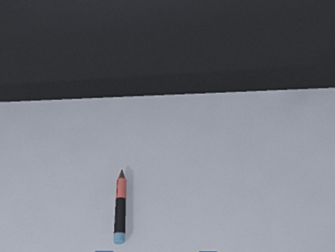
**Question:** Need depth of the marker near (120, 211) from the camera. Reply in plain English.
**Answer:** Looking through the camera, the marker near (120, 211) is about 31.5 cm away.

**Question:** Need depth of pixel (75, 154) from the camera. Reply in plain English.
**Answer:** Looking through the camera, pixel (75, 154) is about 40.7 cm away.

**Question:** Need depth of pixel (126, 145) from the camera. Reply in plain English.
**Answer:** Looking through the camera, pixel (126, 145) is about 40.4 cm away.

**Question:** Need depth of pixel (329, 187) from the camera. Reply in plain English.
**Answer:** Looking through the camera, pixel (329, 187) is about 31.4 cm away.

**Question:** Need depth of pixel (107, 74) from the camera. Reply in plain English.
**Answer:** Looking through the camera, pixel (107, 74) is about 68.6 cm away.

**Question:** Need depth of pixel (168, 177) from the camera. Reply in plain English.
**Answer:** Looking through the camera, pixel (168, 177) is about 35.4 cm away.

